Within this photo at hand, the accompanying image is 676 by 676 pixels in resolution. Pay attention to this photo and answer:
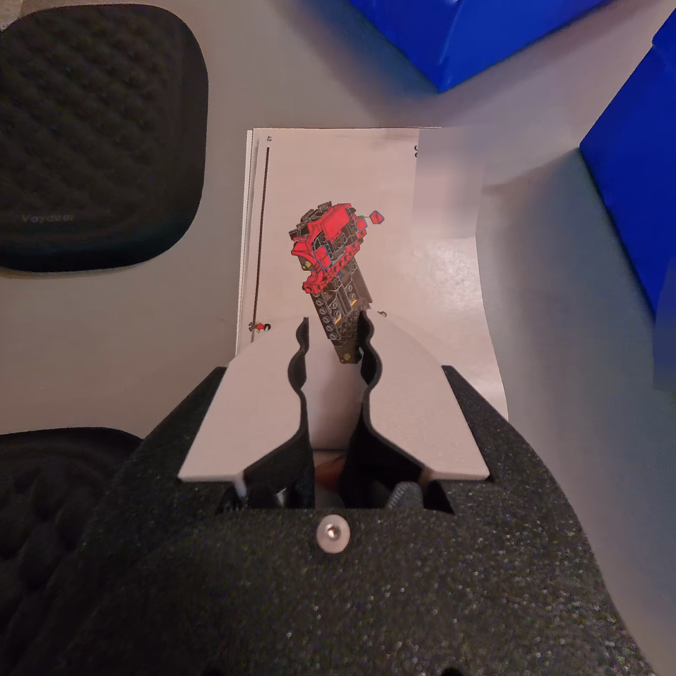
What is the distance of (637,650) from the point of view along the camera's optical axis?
1.61 inches

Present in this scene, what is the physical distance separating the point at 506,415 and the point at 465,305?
58 millimetres

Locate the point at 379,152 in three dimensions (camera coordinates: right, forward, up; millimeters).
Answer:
(26, 177, 116)

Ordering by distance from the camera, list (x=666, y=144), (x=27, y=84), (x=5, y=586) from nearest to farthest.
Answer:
(x=5, y=586) < (x=666, y=144) < (x=27, y=84)

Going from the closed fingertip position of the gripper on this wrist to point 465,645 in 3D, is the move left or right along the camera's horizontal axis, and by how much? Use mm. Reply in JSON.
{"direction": "right", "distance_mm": 18}

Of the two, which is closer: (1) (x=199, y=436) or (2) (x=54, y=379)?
(1) (x=199, y=436)

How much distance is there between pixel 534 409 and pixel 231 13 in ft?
1.09

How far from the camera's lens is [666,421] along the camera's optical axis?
0.452ft

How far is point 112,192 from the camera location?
0.478ft

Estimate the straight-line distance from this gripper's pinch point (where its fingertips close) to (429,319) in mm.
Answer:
49

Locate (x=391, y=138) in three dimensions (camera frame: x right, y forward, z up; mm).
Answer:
(34, 180, 126)

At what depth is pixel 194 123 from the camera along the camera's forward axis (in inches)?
6.62

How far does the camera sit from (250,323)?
0.480 ft

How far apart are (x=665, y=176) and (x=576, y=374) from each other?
0.10m

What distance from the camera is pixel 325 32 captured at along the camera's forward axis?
0.673ft

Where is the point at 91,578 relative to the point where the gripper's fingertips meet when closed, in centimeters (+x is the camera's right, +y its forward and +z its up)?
(-4.0, -9.6, -5.0)

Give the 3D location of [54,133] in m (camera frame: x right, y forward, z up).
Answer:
(-0.154, 0.154, 0.111)

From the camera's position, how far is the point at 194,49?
0.18 m

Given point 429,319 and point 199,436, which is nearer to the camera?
point 199,436

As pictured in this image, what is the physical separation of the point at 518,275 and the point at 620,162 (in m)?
0.08

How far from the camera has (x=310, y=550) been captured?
4.8cm

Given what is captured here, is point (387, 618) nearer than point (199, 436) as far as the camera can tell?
Yes

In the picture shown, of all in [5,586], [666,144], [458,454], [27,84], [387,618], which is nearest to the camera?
[387,618]

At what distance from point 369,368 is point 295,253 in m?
0.09

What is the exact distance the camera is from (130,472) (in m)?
0.06

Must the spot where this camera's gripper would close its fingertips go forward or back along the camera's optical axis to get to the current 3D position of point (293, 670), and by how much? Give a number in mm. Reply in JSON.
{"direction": "back", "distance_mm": 107}

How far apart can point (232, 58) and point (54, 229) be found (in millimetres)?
165
